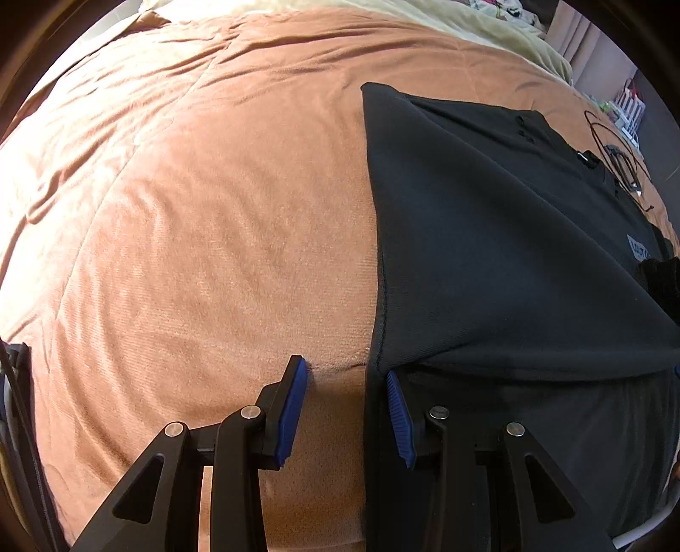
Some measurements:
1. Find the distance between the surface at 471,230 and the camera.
14 centimetres
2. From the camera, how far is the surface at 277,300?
13 centimetres
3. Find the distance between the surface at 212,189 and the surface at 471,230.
17 centimetres
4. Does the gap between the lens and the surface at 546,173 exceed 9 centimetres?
Yep
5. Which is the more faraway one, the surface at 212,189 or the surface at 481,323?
The surface at 212,189
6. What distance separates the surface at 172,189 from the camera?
16 centimetres
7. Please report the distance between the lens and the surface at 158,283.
13 centimetres
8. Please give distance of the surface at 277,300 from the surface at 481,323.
11 centimetres
